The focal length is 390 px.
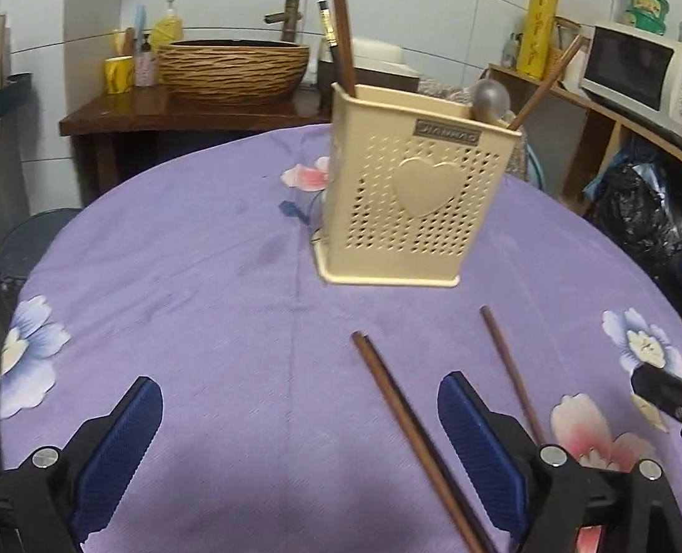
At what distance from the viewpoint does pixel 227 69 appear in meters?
0.702

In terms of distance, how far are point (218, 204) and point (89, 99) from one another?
75.9 cm

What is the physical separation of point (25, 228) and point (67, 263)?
2.258 ft

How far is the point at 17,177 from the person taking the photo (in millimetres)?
692

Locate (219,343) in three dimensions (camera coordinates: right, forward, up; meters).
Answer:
(-0.082, 0.250, -0.046)

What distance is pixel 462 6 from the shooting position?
1.051m

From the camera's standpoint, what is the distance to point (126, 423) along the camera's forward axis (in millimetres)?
82

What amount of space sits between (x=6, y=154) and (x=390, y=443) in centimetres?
99.3

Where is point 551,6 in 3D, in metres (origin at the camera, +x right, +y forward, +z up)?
(0.719, 0.880, 0.867)

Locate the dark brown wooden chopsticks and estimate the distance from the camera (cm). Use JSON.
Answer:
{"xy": [420, 453], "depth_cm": 21.0}

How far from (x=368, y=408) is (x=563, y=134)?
1294mm

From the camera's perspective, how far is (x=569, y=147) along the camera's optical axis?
1084 mm

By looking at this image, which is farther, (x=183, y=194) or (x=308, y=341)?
(x=183, y=194)

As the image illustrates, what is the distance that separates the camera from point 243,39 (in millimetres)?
1010

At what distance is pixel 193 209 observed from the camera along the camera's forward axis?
0.380 metres

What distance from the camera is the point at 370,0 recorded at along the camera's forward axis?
1.005 m

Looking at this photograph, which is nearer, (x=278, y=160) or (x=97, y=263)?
(x=97, y=263)

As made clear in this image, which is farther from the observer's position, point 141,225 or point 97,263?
point 141,225
